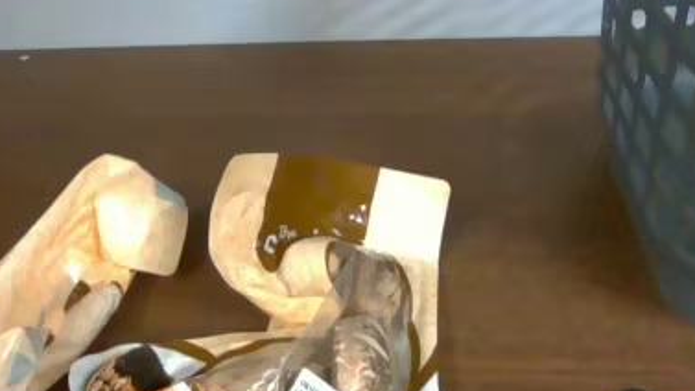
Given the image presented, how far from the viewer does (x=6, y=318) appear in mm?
274

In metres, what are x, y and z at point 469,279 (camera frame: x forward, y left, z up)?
(0.336, -0.067, -0.047)

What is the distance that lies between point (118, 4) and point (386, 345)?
515 millimetres

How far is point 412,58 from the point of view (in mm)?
573

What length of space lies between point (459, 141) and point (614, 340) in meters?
0.195

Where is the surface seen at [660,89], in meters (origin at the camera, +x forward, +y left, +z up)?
(0.295, -0.148, 0.050)

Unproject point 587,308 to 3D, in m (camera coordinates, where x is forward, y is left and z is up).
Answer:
(0.314, -0.123, -0.059)

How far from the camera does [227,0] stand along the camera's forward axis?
1.986 feet

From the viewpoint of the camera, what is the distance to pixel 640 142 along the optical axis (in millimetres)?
338

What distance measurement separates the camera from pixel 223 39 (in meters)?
0.630

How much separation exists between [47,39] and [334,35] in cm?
32.3

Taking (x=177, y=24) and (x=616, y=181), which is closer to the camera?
(x=616, y=181)

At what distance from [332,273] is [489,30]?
399 millimetres

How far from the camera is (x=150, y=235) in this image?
32.7 centimetres

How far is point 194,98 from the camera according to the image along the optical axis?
1.748 ft

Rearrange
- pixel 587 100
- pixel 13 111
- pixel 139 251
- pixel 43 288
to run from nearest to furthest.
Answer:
pixel 43 288 → pixel 139 251 → pixel 587 100 → pixel 13 111

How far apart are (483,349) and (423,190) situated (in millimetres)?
91

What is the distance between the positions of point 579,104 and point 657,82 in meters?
0.190

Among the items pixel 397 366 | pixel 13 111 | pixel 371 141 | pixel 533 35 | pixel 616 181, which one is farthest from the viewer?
pixel 533 35

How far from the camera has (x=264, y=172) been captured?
31.6 centimetres

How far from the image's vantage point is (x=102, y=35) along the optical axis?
2.099ft

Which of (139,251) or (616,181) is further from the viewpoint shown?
(616,181)

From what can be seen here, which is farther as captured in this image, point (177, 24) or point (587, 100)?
point (177, 24)
